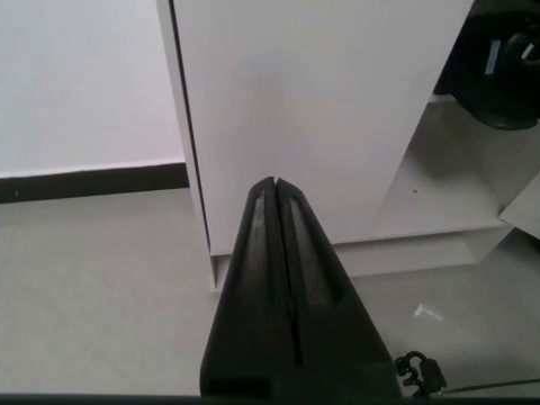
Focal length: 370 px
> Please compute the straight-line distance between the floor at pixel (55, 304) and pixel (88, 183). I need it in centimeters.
It comes to 20.5 centimetres.
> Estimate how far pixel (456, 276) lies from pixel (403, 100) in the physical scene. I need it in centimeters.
Approximately 40.6 centimetres.
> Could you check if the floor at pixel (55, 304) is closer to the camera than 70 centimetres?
yes
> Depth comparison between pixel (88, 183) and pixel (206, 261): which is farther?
I'd go with pixel (88, 183).
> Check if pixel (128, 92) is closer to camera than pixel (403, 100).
no
